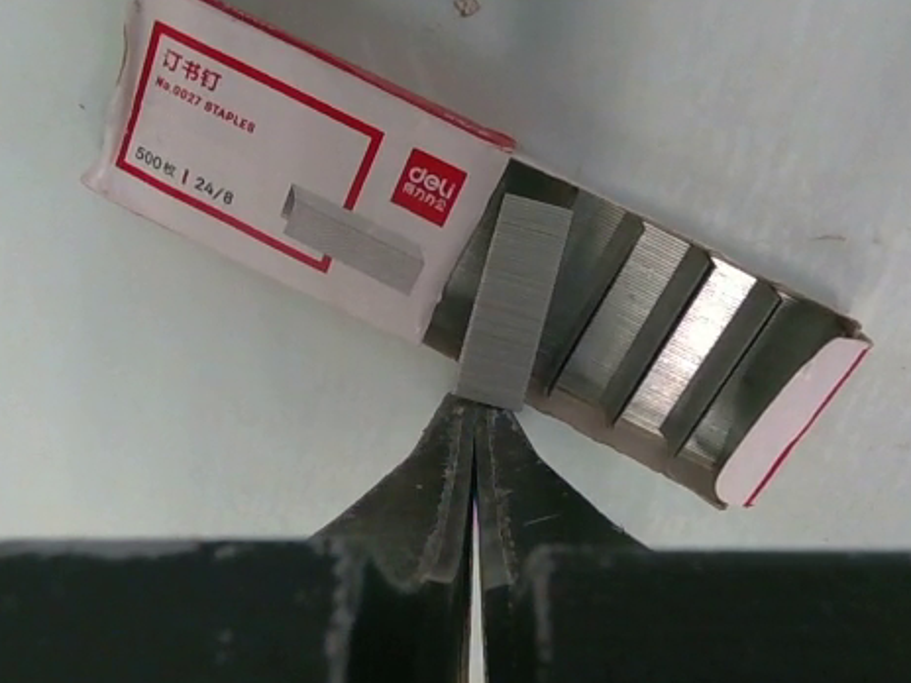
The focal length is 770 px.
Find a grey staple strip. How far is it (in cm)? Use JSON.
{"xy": [533, 228], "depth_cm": 12.6}
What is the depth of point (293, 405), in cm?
15.7
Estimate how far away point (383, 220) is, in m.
0.13
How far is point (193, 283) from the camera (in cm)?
15.1
